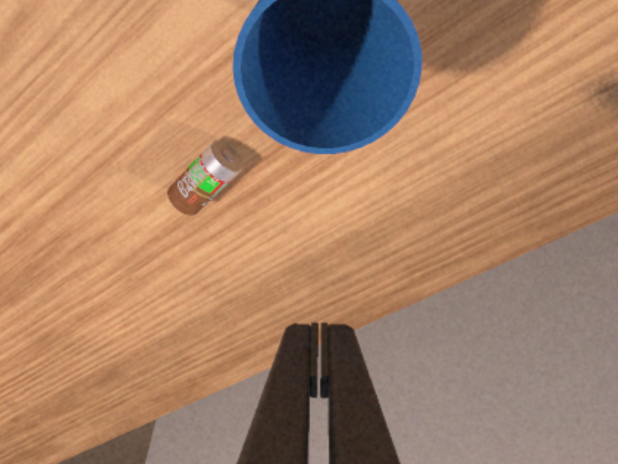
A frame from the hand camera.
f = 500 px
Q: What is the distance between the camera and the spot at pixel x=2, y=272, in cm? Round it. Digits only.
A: 41
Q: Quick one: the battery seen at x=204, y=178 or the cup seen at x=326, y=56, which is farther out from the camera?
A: battery
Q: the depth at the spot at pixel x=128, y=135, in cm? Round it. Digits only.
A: 32
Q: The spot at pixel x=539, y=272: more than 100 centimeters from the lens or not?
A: No.
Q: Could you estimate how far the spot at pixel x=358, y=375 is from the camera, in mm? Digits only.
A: 118
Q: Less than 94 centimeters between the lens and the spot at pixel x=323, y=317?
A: Yes.
